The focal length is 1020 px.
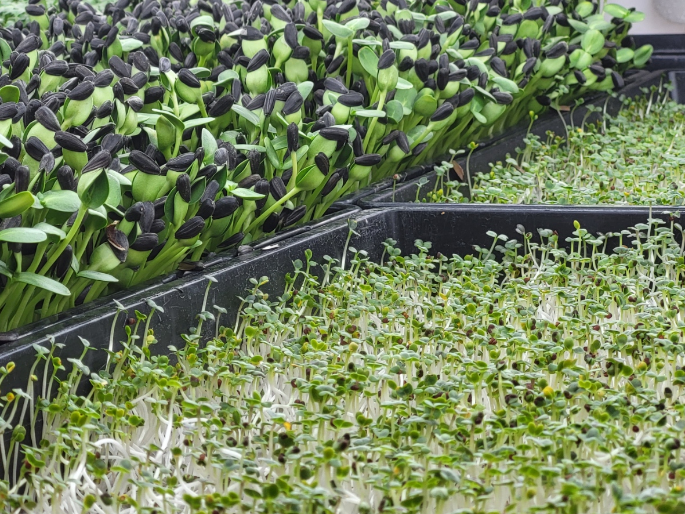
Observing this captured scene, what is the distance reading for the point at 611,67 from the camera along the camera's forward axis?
2.92 m

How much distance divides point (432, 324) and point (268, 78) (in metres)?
0.60

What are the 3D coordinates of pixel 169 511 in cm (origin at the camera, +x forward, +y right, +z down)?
(83, -14, 21)

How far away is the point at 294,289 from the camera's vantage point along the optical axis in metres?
1.38

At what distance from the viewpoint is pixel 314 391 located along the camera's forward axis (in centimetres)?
93

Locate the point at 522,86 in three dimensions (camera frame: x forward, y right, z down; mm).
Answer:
(2387, 417, -394)

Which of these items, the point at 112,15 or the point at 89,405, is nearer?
the point at 89,405

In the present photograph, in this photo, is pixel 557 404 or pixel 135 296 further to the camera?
pixel 135 296

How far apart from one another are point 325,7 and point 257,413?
1483 mm

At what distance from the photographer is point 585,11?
296 centimetres

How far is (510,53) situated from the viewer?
2322 mm

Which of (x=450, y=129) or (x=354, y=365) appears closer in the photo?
(x=354, y=365)

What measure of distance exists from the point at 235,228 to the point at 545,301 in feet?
1.39

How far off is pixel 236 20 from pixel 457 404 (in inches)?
52.9

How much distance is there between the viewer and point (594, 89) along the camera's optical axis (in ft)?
9.39

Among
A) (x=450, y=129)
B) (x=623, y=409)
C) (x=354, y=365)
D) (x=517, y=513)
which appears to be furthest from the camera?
(x=450, y=129)

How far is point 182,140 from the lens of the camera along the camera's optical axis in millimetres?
1424

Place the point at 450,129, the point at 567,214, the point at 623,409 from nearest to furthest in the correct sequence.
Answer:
the point at 623,409 < the point at 567,214 < the point at 450,129

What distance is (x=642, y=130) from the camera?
2566 millimetres

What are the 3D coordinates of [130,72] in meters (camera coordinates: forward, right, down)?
(1.58, -0.33, -0.29)

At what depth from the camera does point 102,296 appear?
3.92 ft

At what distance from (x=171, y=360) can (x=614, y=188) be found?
1057 mm

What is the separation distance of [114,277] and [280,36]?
83cm
